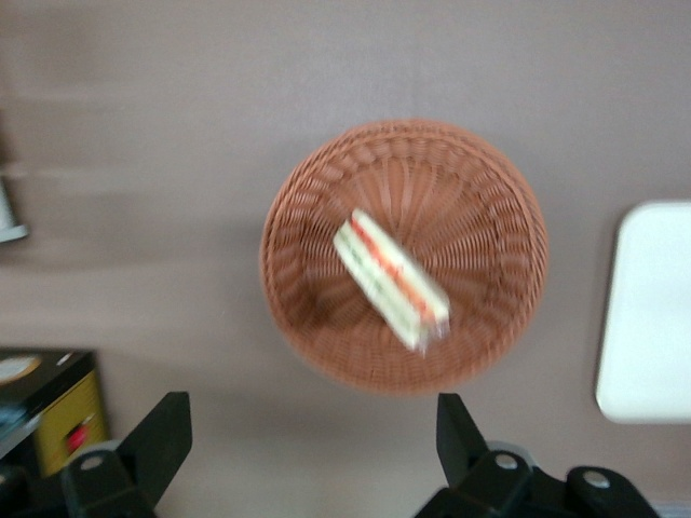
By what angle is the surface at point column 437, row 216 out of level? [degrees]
approximately 8 degrees
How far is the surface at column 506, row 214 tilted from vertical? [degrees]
approximately 26 degrees
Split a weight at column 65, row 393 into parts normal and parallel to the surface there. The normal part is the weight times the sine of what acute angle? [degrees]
approximately 1 degree
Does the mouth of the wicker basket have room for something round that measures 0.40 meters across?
no
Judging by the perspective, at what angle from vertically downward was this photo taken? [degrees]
approximately 14 degrees
